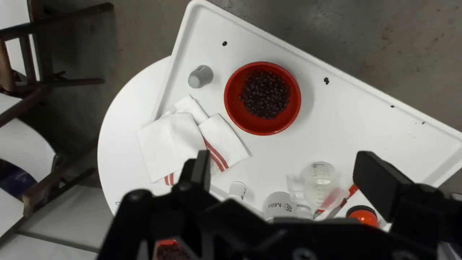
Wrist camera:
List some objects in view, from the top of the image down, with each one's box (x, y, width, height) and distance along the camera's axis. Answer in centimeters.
1. white tray: [153, 0, 309, 210], 58.6 cm
2. wooden chair: [0, 0, 114, 127], 103.4 cm
3. red bowl: [224, 62, 77, 73], 60.4 cm
4. black bean: [239, 70, 51, 50], 59.4 cm
5. wooden chair: [0, 94, 97, 152], 141.1 cm
6. white striped towel: [138, 95, 111, 100], 64.4 cm
7. clear plastic measuring cup: [287, 162, 61, 48], 67.6 cm
8. small white cup: [228, 181, 19, 20], 73.0 cm
9. small white cup: [263, 191, 34, 30], 66.1 cm
10. orange bottle: [346, 205, 33, 23], 63.8 cm

